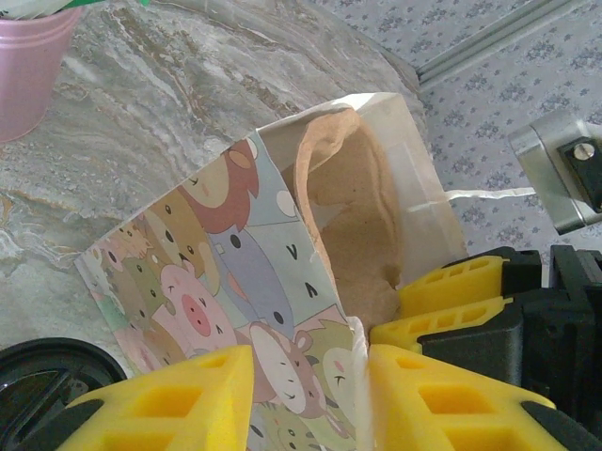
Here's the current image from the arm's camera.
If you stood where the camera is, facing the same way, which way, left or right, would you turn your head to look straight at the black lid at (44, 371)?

left

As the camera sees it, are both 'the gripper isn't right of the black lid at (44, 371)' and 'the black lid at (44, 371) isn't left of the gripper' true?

no

